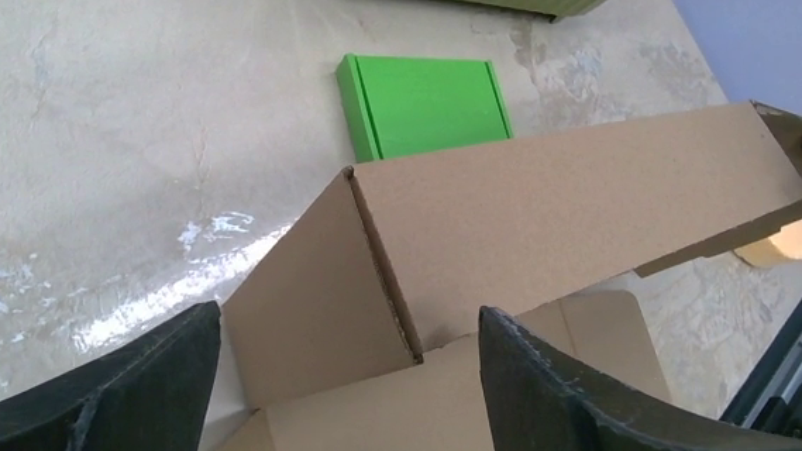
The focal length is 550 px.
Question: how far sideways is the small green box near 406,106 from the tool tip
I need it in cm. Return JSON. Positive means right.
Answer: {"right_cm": 3.1}

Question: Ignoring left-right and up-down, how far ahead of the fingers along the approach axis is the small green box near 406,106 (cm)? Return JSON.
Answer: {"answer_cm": 23.7}

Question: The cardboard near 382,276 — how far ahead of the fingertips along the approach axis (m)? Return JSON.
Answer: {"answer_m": 0.017}

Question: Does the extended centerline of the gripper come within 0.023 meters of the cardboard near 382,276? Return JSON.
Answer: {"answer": true}

